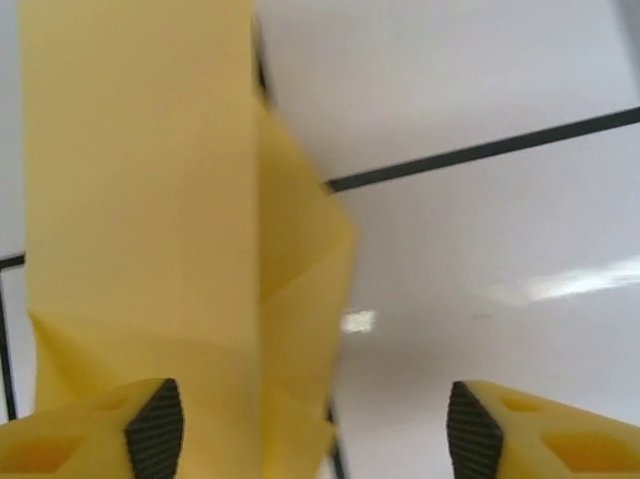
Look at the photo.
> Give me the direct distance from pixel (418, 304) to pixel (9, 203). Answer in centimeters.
13 centimetres.
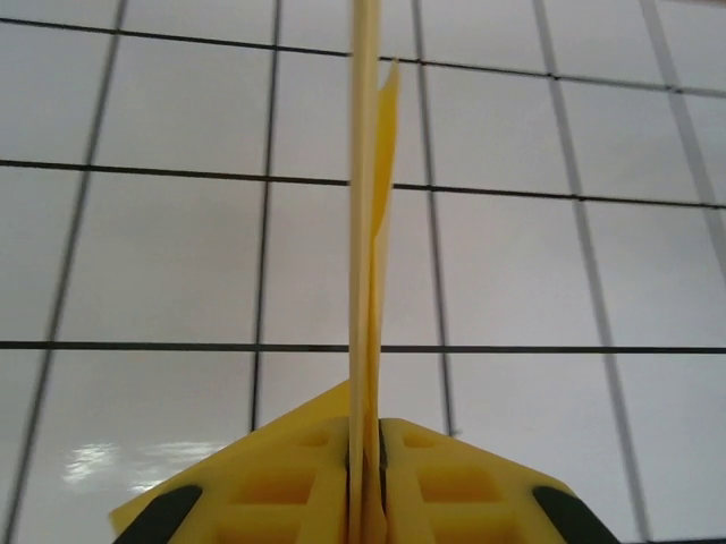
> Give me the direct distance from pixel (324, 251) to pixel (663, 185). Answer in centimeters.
24 centimetres.
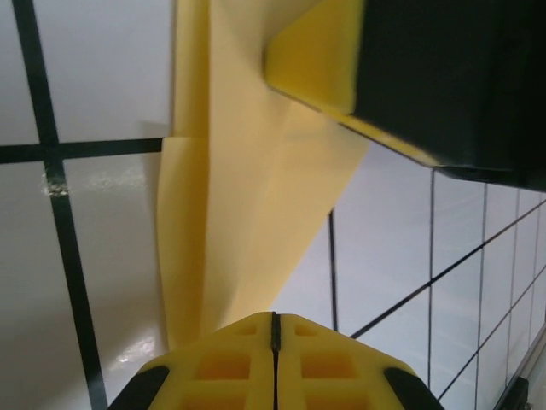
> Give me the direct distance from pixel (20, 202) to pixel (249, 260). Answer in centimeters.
7 centimetres.
